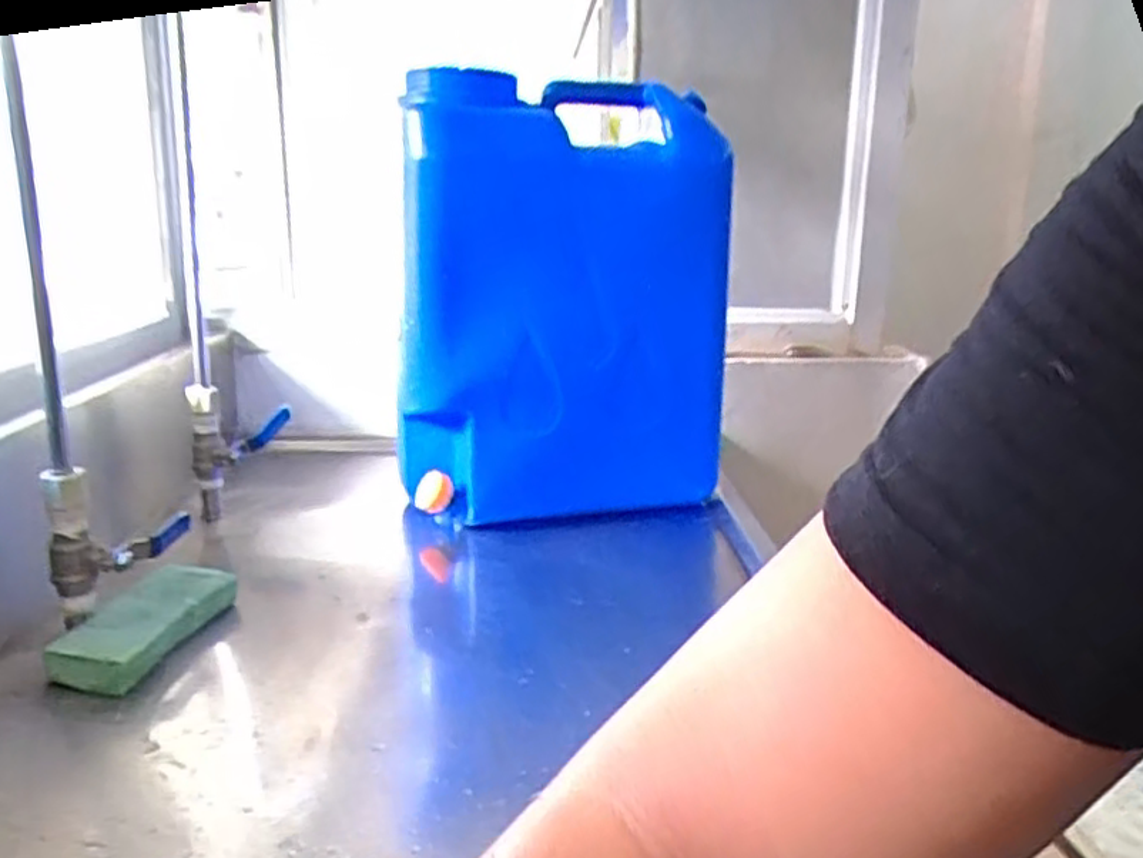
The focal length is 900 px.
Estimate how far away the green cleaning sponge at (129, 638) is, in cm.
65.2
